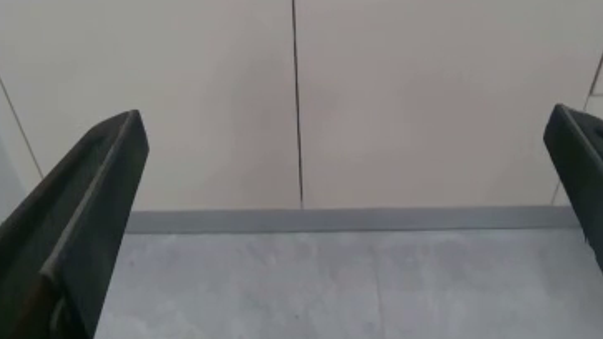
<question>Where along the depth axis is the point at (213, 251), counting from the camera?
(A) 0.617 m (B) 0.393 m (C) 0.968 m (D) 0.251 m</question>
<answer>C</answer>
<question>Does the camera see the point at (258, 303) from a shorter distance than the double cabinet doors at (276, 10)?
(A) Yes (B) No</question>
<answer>B</answer>
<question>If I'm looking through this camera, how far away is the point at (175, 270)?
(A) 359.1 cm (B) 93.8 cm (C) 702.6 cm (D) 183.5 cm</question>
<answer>B</answer>
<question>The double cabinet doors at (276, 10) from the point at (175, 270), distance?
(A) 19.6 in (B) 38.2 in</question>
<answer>A</answer>
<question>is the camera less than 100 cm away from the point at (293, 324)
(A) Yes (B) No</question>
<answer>A</answer>
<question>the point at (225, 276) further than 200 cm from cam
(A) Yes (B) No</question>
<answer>B</answer>
